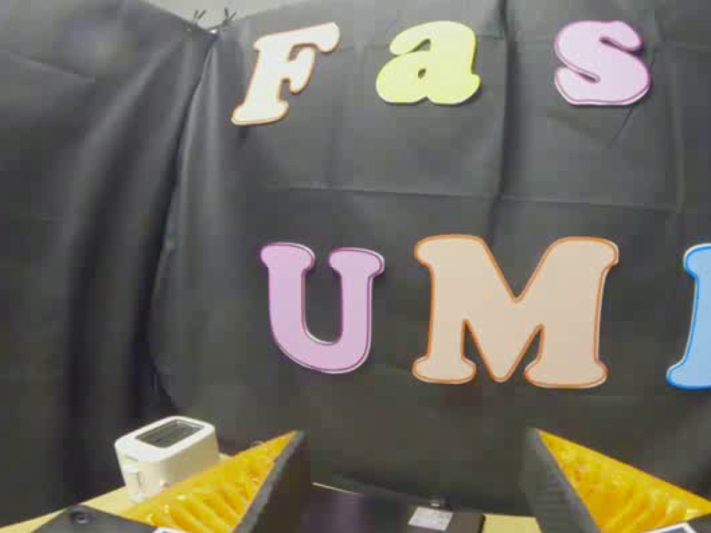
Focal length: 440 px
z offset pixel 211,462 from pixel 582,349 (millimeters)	165
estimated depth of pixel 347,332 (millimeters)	855
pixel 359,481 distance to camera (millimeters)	858
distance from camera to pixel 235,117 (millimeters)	1048
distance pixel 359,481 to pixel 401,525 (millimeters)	397
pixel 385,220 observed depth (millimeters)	821
